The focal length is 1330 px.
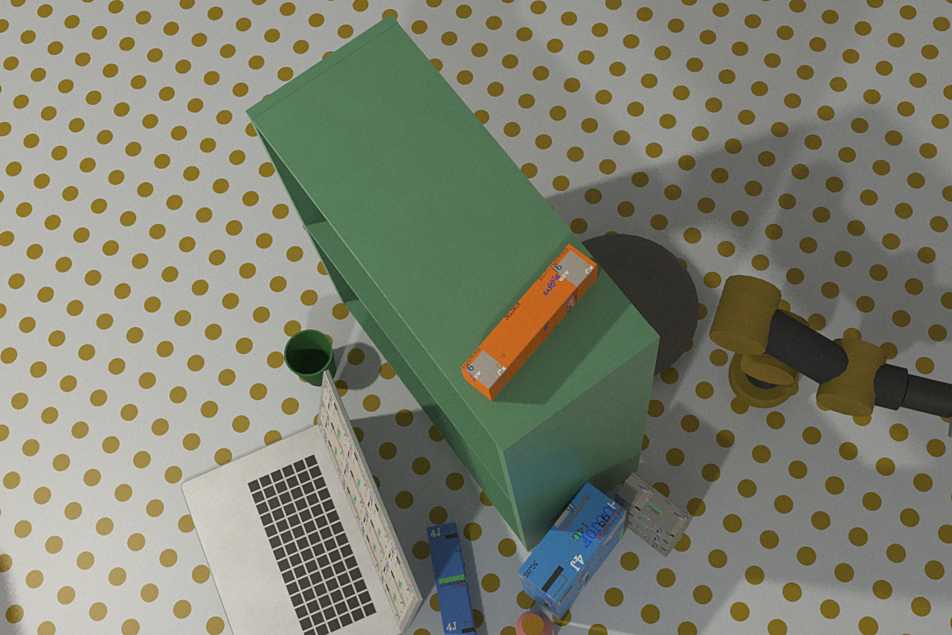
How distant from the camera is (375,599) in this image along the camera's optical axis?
1975 millimetres

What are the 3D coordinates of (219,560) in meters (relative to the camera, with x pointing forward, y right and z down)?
(2.013, -0.389, 0.369)

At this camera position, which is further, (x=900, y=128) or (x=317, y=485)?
(x=900, y=128)

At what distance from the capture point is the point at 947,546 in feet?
6.389

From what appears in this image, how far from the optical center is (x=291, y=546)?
6.594ft

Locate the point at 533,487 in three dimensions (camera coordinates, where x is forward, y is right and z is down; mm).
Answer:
(1638, 71, 210)

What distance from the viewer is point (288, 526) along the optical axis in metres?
2.021

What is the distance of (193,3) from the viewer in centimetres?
236.2

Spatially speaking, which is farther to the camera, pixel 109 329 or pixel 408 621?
pixel 109 329

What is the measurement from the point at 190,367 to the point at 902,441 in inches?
43.98

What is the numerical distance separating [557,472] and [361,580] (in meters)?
0.471

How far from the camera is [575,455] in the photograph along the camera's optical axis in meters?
1.641

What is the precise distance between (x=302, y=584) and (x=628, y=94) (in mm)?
963

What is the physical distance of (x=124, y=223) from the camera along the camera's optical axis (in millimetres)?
2227

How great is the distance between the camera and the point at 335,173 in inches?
59.61

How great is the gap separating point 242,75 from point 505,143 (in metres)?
0.481

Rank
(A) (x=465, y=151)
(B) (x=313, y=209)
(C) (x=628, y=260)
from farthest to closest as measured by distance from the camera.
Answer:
(C) (x=628, y=260) > (B) (x=313, y=209) > (A) (x=465, y=151)
